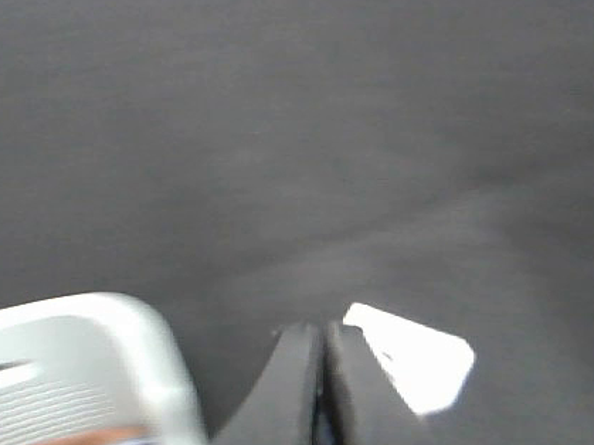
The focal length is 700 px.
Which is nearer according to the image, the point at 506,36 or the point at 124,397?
the point at 124,397

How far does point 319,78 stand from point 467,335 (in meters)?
0.310

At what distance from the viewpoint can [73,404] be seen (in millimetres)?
473

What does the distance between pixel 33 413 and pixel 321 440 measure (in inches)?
16.34

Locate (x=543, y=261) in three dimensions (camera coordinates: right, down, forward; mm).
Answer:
(218, 34, 617)

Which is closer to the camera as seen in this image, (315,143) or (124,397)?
(124,397)

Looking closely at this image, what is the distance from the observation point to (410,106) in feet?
2.331

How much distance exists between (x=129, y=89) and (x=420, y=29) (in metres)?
0.326

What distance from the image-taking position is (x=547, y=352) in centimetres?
57.2

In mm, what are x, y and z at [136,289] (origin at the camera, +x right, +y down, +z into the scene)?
(-132, 55, 588)

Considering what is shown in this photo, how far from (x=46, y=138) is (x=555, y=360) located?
497 mm

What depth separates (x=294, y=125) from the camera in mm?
692

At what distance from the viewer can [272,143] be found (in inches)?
26.69

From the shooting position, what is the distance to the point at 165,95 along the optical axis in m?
0.709

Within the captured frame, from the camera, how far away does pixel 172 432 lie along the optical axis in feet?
1.183

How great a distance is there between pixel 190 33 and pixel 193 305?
12.90 inches

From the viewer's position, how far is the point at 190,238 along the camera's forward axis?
61.7cm

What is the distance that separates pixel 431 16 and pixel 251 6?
20.6 cm

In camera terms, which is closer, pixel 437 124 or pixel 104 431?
pixel 104 431

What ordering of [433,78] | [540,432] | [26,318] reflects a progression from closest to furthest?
1. [26,318]
2. [540,432]
3. [433,78]

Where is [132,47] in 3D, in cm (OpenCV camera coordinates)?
(-17.5, -18.7, 74.5)

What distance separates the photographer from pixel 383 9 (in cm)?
79.3

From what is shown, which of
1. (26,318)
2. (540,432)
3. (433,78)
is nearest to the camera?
(26,318)
